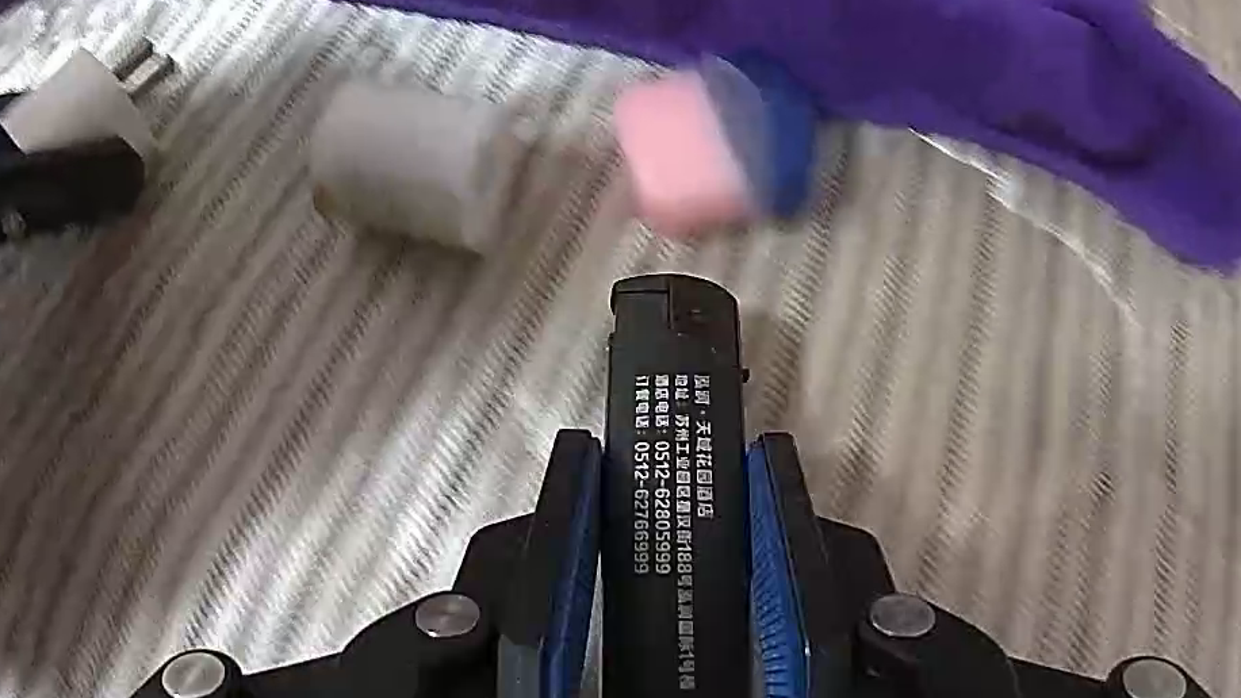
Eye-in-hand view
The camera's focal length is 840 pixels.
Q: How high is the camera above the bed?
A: 13.4 cm
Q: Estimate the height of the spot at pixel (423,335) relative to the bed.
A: 0.0 cm
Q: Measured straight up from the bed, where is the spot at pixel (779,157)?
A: 1.8 cm
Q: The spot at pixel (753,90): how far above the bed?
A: 2.2 cm
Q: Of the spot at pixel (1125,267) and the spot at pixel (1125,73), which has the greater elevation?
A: The spot at pixel (1125,73)
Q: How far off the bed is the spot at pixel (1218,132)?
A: 3.3 cm
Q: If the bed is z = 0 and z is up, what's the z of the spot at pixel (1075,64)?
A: 3.4 cm
